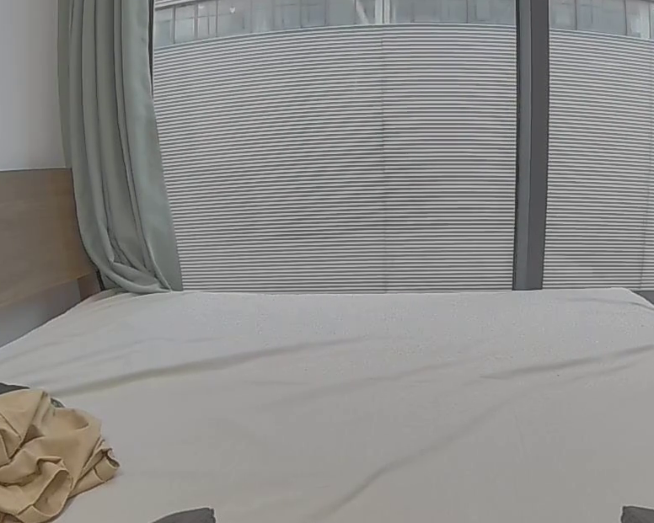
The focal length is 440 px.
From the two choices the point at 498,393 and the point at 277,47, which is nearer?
the point at 498,393

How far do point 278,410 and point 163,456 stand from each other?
20.3cm

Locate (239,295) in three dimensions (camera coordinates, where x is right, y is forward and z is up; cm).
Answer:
(-30.2, 151.5, -11.3)

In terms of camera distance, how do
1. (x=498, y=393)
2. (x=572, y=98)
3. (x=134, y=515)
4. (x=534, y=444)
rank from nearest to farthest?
(x=134, y=515) < (x=534, y=444) < (x=498, y=393) < (x=572, y=98)

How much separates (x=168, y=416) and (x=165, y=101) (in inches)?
49.98

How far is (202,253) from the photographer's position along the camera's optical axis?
168.7 centimetres

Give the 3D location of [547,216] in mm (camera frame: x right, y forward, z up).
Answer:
(744, 1362, 165)

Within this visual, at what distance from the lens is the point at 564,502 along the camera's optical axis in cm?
42.7

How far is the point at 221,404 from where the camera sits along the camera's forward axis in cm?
76.4

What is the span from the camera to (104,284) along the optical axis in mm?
1600

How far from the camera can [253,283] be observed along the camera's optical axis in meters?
1.678

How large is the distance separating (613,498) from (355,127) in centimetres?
137.9

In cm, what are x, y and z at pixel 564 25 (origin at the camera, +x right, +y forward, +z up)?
(77.0, 124.9, 82.8)

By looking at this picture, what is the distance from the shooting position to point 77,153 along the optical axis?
147.4 cm

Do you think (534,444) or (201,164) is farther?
(201,164)

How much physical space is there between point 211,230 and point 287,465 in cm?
121.8

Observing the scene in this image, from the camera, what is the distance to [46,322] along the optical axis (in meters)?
1.360

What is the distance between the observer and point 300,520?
1.549 ft

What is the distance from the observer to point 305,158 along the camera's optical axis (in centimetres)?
157.4

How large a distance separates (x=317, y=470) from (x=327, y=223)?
1123mm

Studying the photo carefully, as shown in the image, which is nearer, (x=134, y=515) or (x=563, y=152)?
(x=134, y=515)

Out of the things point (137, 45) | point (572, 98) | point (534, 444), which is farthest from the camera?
point (137, 45)

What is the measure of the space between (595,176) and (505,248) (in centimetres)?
42.1
